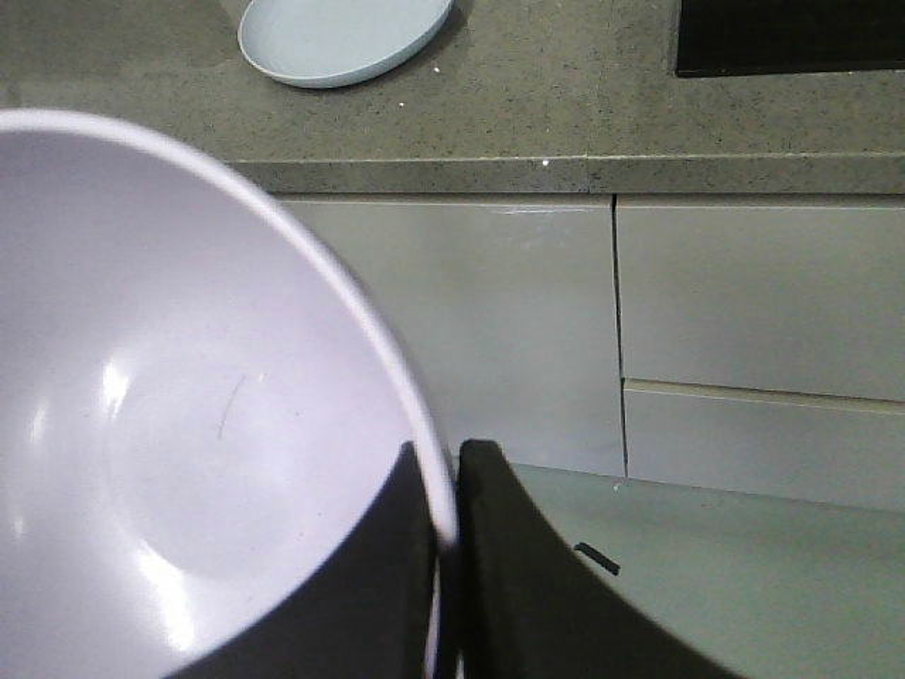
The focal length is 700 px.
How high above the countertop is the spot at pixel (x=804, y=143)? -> Around 0 centimeters.
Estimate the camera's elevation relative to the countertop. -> Around 40 centimeters.
